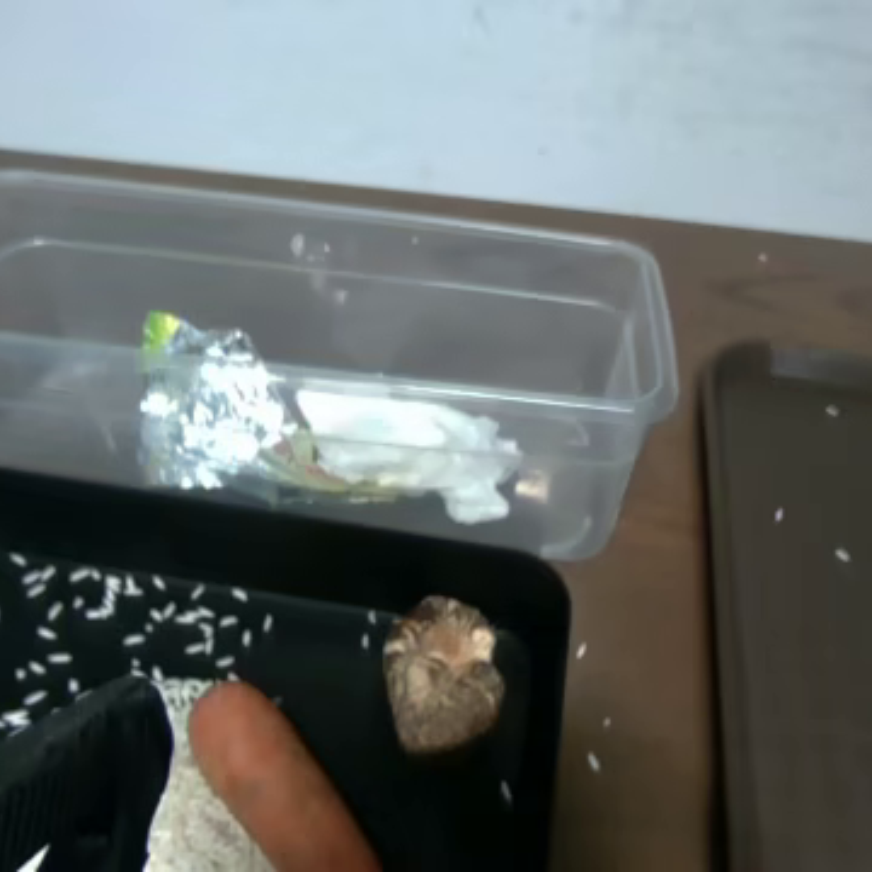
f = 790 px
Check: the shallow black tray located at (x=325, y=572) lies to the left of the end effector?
yes
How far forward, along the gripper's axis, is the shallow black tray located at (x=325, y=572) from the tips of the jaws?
Around 7.4 inches forward.
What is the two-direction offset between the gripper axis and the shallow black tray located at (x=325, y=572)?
The gripper should go 3.4 inches left and 4.5 inches down.
